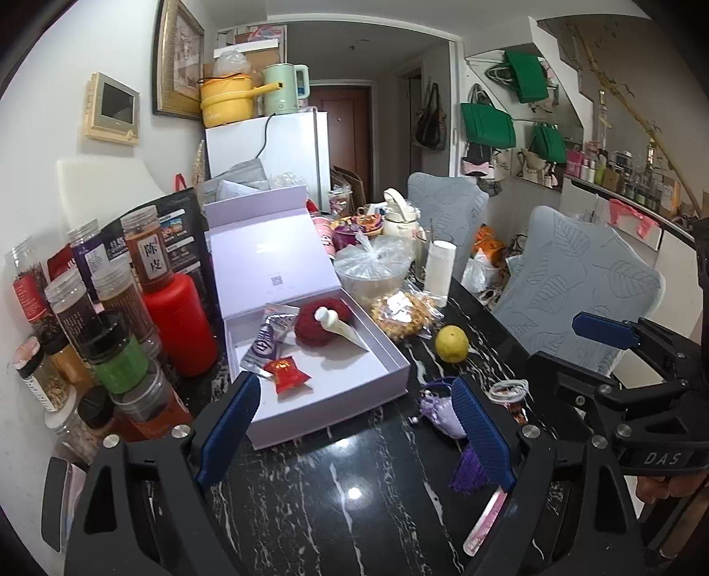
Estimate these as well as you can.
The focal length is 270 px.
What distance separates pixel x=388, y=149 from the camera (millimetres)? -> It's roughly 3187 mm from the lens.
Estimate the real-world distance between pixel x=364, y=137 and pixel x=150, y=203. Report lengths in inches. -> Close to 152.5 in.
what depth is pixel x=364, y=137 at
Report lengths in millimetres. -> The depth is 3478 mm.
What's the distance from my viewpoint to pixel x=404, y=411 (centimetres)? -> Roughly 33.8 cm.
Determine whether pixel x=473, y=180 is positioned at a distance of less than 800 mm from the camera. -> No.
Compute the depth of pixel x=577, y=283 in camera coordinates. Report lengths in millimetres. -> Depth: 493 mm.
